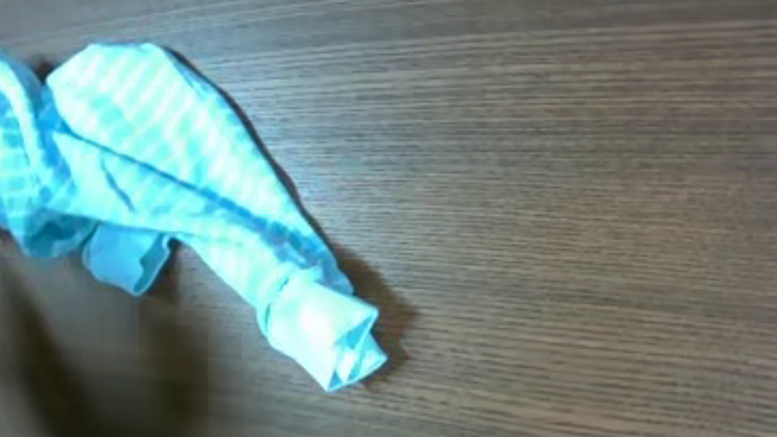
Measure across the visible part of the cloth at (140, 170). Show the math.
Actual span ≈ 10.9 cm
Opposite edges: (101, 278), (180, 63)
Span in the image = sqrt((180 - 101)^2 + (278 - 63)^2) = 229 px
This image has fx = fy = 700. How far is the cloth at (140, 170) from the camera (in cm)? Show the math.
Distance = focal length * actual span / span in the image = 700 * 10.9 / 229 = 33.3 cm
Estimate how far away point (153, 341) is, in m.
0.342
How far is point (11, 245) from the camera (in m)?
0.382
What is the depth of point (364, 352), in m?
0.274
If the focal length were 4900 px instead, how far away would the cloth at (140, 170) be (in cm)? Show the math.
Distance = focal length * actual span / span in the image = 4900 * 10.9 / 229 = 233.2 cm
